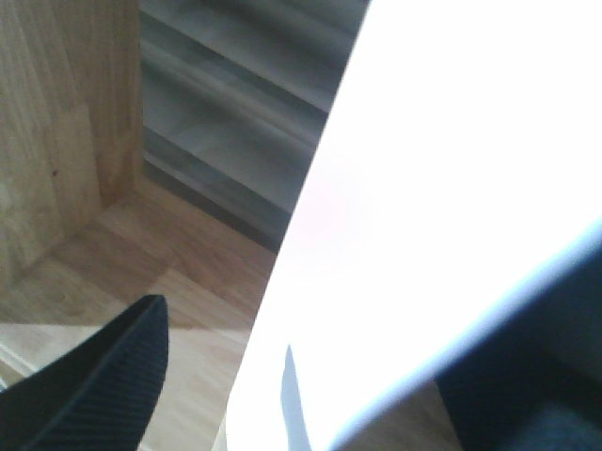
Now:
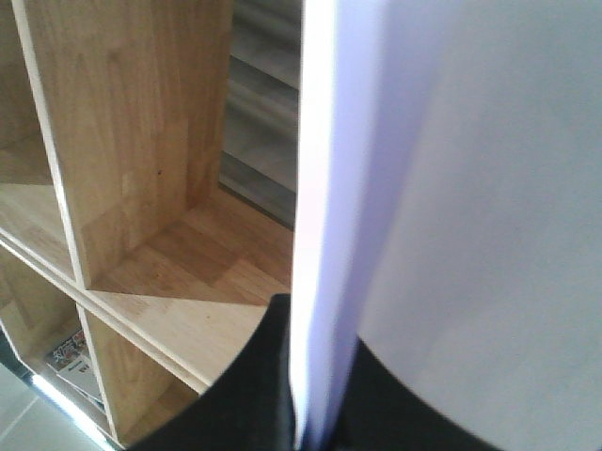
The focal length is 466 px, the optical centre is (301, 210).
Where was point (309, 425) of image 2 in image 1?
moved
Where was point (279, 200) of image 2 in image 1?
[221, 186]
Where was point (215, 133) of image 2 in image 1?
[132, 117]
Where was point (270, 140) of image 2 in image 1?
[206, 119]
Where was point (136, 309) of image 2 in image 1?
[35, 344]
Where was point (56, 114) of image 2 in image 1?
out of view
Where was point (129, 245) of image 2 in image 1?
[25, 261]
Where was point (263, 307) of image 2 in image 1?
[196, 332]
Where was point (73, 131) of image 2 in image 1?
out of view
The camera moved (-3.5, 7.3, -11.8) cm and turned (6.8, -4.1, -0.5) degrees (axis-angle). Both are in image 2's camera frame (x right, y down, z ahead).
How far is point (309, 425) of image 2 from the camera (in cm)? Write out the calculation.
In image 1: it moved, so can't triangulate
Estimated depth ~ 8.9 cm
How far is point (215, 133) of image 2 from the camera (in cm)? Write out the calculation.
In image 1: (132, 117)
Lens distortion: small
With the camera's turn undone = (132, 117) rotated by (-6.8, 4.1, 0.5) degrees = (172, 174)
Disparity in x = 172 - 215 = -43 px
Pixels from centre = 172 - 301 = -129 px
Depth = (focal length * move right - pixels from centre * move ahead) / disparity = (466 * (-3.5) - (-129) * (-11.8)) / (-43) = (-1631 - 1522.2) / (-43) = -3153.2 / (-43) = 73.3 cm
